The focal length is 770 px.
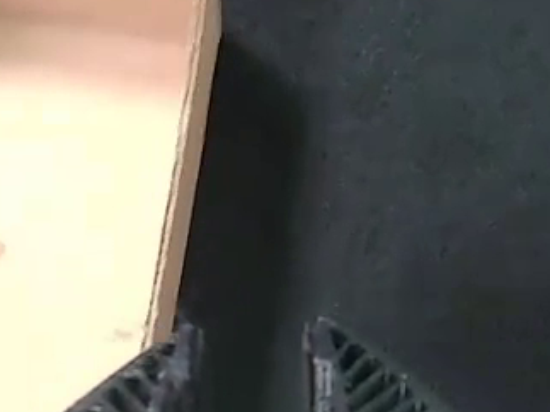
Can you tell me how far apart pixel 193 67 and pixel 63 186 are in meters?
0.054

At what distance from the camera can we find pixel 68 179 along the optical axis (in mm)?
210

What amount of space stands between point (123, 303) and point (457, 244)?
0.090 meters

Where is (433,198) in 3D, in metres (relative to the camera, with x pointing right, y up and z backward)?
(0.043, 0.002, -0.211)

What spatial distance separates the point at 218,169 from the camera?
213 millimetres

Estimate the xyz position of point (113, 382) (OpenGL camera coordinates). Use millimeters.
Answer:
(-24, -26, -115)

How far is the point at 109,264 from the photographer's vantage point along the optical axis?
203 millimetres

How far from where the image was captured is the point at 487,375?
20.0 cm

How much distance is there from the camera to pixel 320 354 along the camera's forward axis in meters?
0.122

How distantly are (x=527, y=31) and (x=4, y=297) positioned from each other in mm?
161

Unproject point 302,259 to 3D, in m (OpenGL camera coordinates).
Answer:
(0.007, -0.014, -0.207)

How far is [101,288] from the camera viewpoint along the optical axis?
0.202 meters

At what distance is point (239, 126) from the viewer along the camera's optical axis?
0.216 m

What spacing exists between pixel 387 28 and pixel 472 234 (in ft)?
0.209

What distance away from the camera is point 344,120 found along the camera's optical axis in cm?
21.7

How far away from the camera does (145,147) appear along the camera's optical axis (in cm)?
21.2

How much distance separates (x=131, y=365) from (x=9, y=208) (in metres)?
0.103

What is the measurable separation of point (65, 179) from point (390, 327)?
96 mm
